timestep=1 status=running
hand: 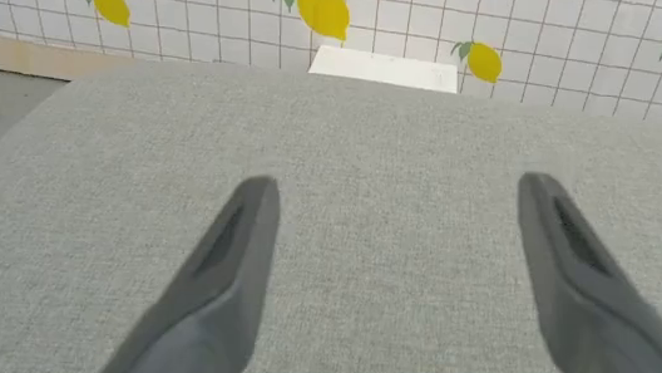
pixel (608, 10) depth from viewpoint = 857 millimetres.
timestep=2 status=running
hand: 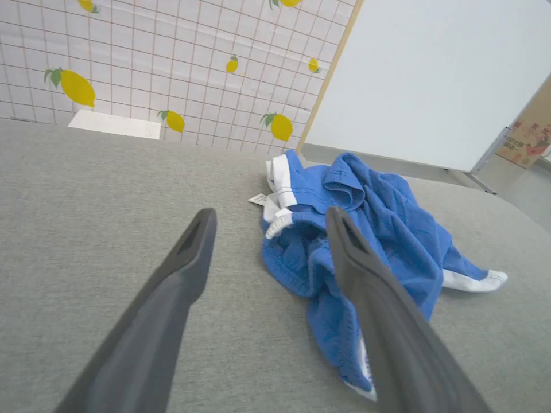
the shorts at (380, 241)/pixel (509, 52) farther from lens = Pixel (509, 52).
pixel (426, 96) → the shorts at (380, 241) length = 1185 millimetres.
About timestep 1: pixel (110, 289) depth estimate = 287 millimetres.
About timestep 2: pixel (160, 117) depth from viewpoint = 813 millimetres.
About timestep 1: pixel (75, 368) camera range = 254 millimetres.
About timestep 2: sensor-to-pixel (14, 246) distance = 188 millimetres.
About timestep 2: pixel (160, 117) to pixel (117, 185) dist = 628 millimetres.
